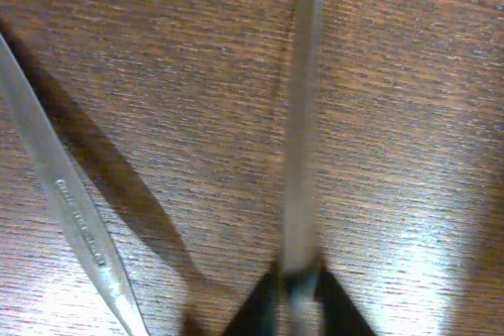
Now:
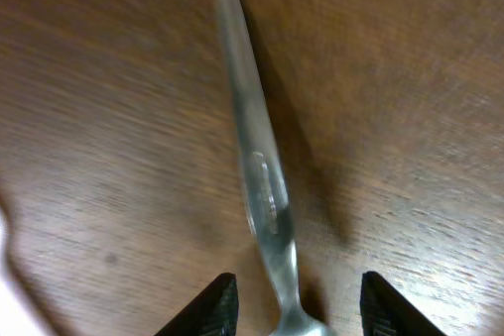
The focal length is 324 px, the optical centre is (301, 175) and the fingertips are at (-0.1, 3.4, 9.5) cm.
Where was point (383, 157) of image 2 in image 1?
[209, 159]
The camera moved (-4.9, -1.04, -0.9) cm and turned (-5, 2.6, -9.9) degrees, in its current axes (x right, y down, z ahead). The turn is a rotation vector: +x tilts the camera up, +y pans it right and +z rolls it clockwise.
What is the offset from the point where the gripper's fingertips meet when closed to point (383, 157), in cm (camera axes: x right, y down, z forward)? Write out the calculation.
Same point in image 1: (209, 159)
Lens distortion: small
Corrected for the turn = (209, 159) rotated by (5, -2.6, 9.9) degrees = (199, 113)
Disparity in x = 199 − 383 = -184 px
Pixels from centre = 199 − 301 = -102 px
Depth = (focal length × move right − pixels from centre × move ahead) ÷ disparity = (324 × (-4.9) − (-102) × (-0.9)) ÷ (-184) = (-1587.6 − 91.8) ÷ (-184) = -1679.4 ÷ (-184) = 9.1 cm
Right of the camera = (x − centre x) × depth ÷ focal length = (383 − 301) × 9.1 ÷ 324 = 2.3 cm
Down from the camera = (y − centre y) × depth ÷ focal length = (157 − 175) × 9.1 ÷ 324 = -0.5 cm
From the fingertips = (right, down, depth) − fingertips = (2.3, -0.5, 9.1) − (-0.1, 3.4, 9.5) = (2.4, -3.9, -0.4) cm
Is that point where the fingertips would close? no
